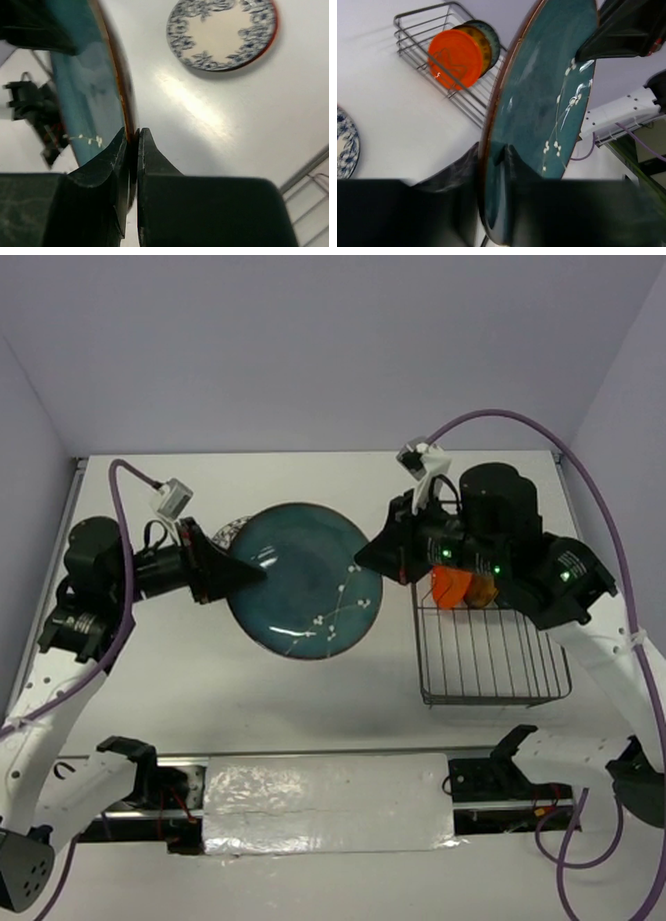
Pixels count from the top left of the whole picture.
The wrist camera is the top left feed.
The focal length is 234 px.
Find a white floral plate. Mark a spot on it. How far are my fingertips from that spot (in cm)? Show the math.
Where the fingertips would meet: at (135, 132), depth ≈ 14.9 cm
White floral plate: at (222, 24), depth ≈ 50.2 cm
Ahead = object depth − fingertip depth = 50.2 − 14.9 = 35.3 cm
Right of the fingertips ≈ 17.5 cm
Down from the fingertips ≈ -18.8 cm
Total distance = √(ahead² + right² + down²) = √(35.3² + 17.5² + (-18.8)²) = 43.7 cm
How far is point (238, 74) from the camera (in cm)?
48.5
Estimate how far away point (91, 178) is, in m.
0.071
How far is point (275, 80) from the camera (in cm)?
45.4
